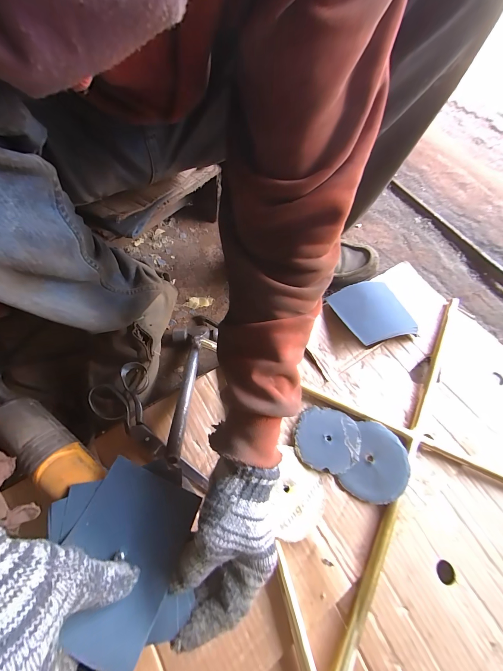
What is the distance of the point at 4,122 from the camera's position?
0.470 feet

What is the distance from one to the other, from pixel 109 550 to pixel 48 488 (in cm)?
10.7

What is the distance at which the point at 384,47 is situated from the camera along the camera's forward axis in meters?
0.156

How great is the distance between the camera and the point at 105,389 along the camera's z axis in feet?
1.295

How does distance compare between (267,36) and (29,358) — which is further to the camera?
(29,358)

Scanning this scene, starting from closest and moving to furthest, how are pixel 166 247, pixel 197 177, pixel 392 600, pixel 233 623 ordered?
pixel 233 623, pixel 392 600, pixel 197 177, pixel 166 247

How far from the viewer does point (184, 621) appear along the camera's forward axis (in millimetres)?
228

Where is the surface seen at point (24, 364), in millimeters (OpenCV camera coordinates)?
(-402, 51, 463)

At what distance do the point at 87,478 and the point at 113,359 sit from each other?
0.557 ft

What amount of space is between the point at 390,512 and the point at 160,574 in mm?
292

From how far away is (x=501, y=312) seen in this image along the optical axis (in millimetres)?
571

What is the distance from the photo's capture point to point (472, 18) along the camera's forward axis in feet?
0.724

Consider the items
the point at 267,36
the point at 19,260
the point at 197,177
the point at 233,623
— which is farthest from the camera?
the point at 197,177

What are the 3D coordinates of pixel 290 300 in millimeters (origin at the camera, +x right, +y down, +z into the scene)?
(36, -32, 239)

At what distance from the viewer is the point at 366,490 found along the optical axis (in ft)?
1.196

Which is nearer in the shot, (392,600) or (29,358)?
(392,600)

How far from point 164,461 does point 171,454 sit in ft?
0.044

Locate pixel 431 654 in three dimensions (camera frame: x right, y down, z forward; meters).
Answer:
(0.205, 0.363, 0.298)

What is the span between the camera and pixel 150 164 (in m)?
0.369

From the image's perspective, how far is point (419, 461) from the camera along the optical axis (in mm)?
394

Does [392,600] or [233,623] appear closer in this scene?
[233,623]

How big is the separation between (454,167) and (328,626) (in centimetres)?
118.1

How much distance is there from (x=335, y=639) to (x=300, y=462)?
187 millimetres
